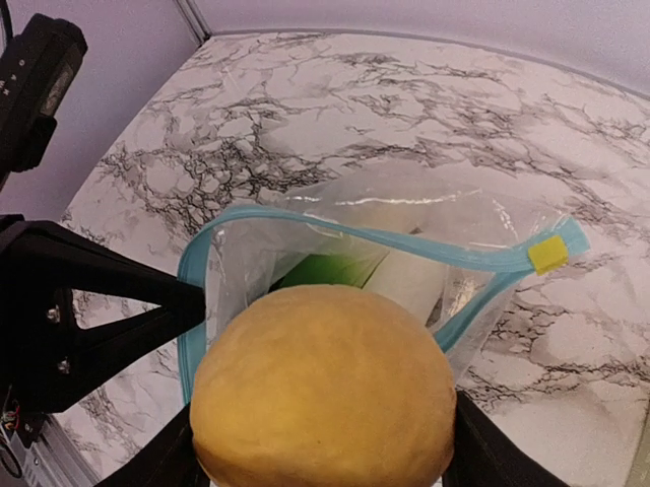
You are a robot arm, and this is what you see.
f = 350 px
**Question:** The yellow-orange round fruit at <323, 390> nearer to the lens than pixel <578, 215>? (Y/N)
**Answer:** Y.

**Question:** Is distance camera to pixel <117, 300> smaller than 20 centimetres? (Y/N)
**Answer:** N.

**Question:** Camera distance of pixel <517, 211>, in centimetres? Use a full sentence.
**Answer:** The estimated depth of pixel <517, 211> from the camera is 29.4 centimetres.

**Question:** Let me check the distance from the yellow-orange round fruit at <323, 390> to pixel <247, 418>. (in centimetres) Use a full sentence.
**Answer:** distance from the yellow-orange round fruit at <323, 390> to pixel <247, 418> is roughly 1.7 centimetres

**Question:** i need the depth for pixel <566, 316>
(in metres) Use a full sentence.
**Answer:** In this image, the depth of pixel <566, 316> is roughly 0.239 metres.

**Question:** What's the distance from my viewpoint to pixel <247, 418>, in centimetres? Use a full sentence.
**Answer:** The z-distance from the camera to pixel <247, 418> is 6.5 centimetres.

